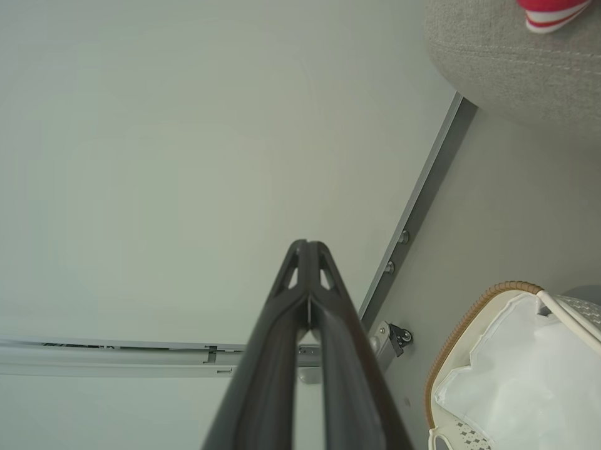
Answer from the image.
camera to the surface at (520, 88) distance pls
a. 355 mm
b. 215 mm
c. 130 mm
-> b
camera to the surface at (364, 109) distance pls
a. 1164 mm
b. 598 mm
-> b
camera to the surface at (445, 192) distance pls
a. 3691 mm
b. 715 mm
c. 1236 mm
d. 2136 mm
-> b
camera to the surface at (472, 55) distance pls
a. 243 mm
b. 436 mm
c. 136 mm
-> a
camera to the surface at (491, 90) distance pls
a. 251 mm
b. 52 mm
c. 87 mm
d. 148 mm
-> a
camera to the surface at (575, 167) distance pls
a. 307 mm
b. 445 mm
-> b
